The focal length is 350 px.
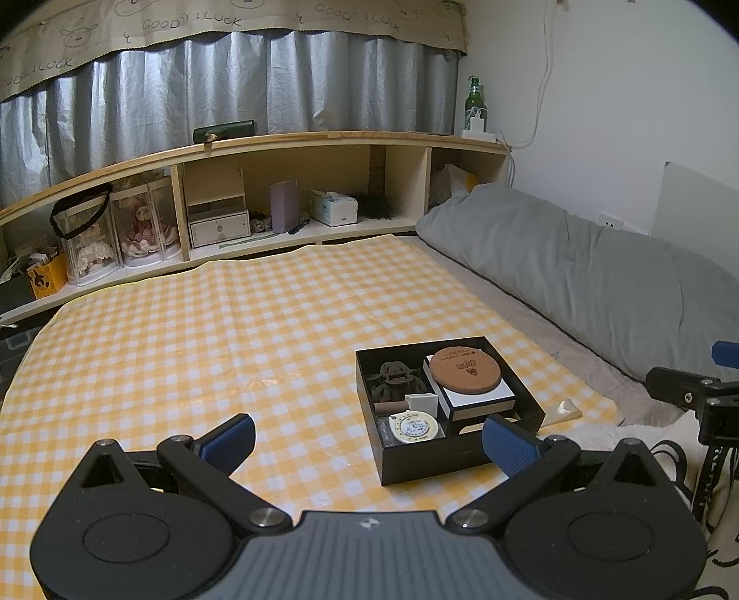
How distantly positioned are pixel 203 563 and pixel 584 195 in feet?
3.644

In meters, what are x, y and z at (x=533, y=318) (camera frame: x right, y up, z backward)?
(0.349, 0.040, -0.674)

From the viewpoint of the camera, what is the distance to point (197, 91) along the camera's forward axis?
2.474ft

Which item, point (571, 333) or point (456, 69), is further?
point (456, 69)

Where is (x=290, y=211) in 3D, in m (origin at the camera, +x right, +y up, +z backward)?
(-0.222, 0.354, -0.910)

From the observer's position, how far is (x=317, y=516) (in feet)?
0.201

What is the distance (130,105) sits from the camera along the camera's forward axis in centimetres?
66.2

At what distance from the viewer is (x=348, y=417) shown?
0.450 meters

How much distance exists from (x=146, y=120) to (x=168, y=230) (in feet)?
1.345

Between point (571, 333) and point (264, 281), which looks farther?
point (264, 281)

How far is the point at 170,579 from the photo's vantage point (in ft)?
0.125

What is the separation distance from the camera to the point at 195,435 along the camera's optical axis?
1.317 feet

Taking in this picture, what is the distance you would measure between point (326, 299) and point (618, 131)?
910 millimetres

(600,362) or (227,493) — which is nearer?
(227,493)

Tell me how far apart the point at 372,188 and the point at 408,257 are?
1.442 feet

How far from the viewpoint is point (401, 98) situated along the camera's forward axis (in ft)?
3.397

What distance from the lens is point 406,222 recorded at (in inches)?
39.96

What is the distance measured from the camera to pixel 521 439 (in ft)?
0.343

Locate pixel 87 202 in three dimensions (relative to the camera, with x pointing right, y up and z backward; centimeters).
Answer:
(-71.5, 34.2, -60.3)

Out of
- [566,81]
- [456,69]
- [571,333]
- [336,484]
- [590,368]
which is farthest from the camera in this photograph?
[456,69]

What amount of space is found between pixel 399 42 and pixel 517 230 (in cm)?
86.2

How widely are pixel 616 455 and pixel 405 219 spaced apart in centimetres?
104.4

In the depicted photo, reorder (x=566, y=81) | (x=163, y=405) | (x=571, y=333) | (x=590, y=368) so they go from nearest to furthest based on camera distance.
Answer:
(x=163, y=405) < (x=590, y=368) < (x=571, y=333) < (x=566, y=81)
